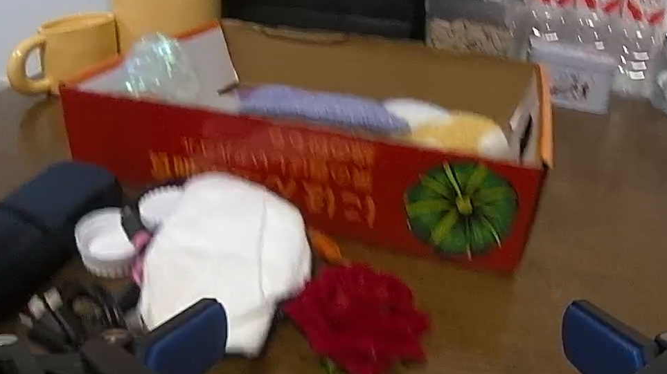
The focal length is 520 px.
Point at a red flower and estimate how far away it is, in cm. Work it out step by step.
Position in the image: (359, 323)
Edge pixels: (318, 354), (408, 288)
Span in pixels = sqrt((408 - 318)^2 + (354 - 288)^2) = 112 px
Actual span ≈ 4.8 cm
Depth = focal length * actual span / span in pixels = 520 * 4.8 / 112 = 22.3 cm
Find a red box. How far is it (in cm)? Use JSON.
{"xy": [327, 168], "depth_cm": 27.6}
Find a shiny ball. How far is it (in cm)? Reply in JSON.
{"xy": [162, 71], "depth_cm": 30.1}
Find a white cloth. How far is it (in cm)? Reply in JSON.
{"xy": [226, 251], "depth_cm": 23.2}
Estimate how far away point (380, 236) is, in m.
0.290
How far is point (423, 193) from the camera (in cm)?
26.9
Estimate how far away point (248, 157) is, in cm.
28.6
